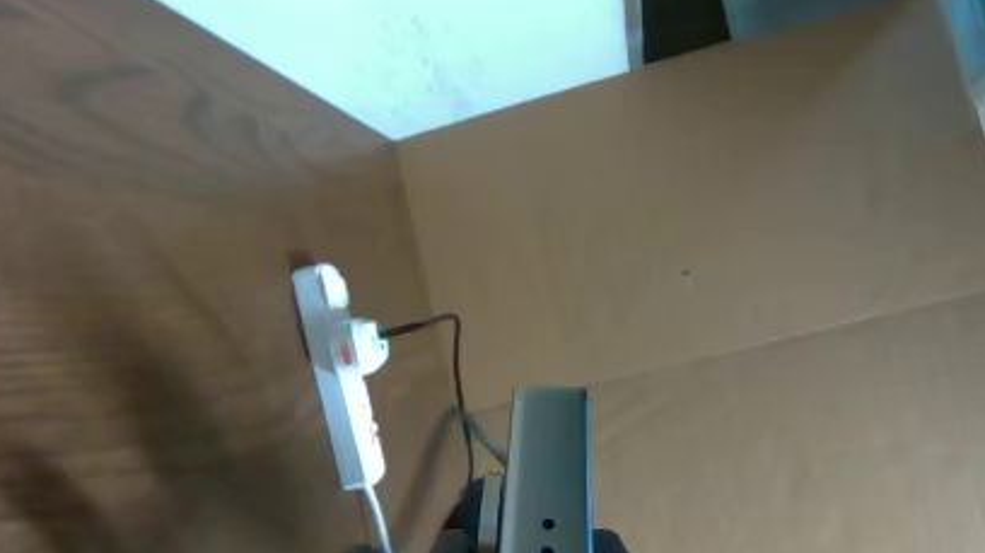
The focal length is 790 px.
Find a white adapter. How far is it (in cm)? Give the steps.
Pixel: (346, 346)
Edge pixels: (327, 264), (381, 479)
Apparent span = sqrt((381 - 327)^2 + (479 - 264)^2) = 222 px
Real span: about 21.2 cm
Distance = focal length * real span / apparent span = 790 * 21.2 / 222 = 75.4 cm
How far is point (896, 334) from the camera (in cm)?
103.6
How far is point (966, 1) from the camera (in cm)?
293.3
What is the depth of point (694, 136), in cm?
109.4
